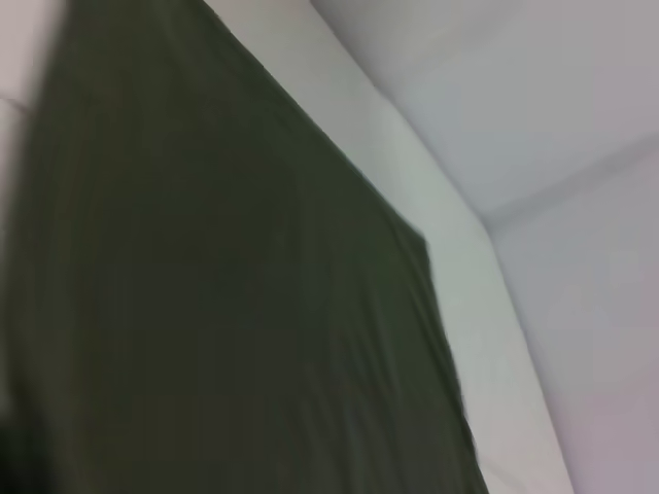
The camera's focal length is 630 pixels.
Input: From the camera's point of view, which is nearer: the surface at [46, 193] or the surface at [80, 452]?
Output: the surface at [80, 452]
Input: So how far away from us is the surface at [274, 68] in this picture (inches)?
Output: 25.5 inches
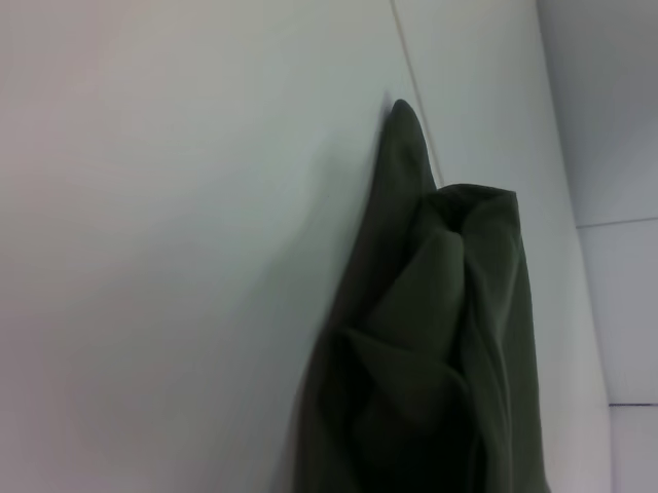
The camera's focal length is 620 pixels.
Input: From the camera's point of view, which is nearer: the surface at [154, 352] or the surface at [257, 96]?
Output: the surface at [154, 352]
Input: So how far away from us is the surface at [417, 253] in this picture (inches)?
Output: 8.0 inches
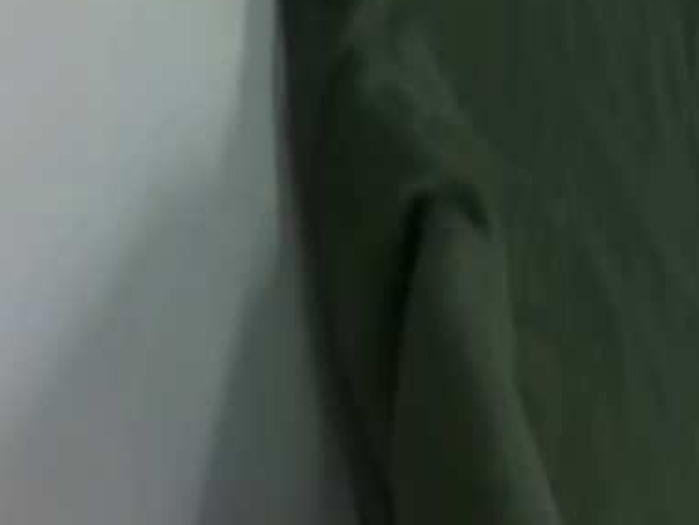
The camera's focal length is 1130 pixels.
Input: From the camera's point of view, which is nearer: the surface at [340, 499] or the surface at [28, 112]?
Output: the surface at [28, 112]
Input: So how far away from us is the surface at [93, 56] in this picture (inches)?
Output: 8.5 inches
